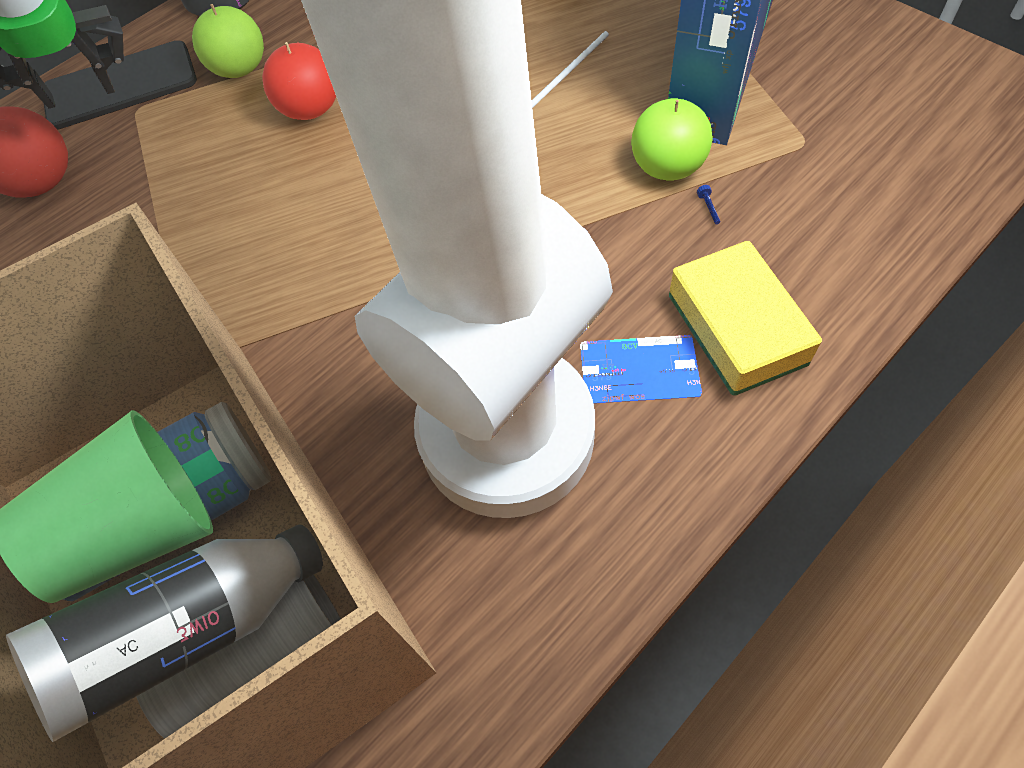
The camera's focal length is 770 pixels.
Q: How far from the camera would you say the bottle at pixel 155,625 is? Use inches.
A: Approximately 14.5 inches.
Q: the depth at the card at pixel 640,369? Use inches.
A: Approximately 22.9 inches.
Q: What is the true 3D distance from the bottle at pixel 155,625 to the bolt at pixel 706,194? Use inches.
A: Approximately 20.4 inches.
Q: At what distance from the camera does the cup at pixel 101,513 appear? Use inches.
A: Approximately 15.5 inches.
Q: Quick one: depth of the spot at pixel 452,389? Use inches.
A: Approximately 15.2 inches.
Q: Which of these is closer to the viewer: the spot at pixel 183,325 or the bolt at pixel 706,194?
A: The spot at pixel 183,325.
